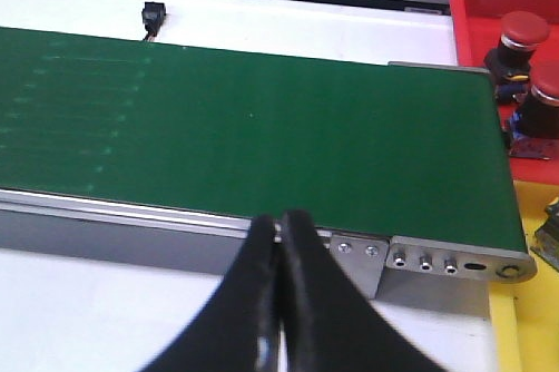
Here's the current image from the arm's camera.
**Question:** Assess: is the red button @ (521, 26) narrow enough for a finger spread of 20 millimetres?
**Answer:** no

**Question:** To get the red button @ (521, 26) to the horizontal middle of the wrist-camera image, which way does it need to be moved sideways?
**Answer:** left

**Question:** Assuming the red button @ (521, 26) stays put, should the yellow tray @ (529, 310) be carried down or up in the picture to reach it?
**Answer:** up

